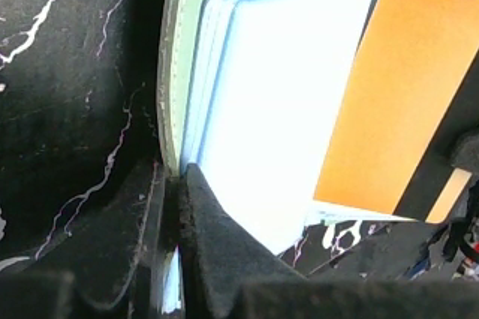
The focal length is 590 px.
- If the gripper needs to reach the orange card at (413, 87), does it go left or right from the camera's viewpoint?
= right
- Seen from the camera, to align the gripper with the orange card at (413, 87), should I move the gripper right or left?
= right
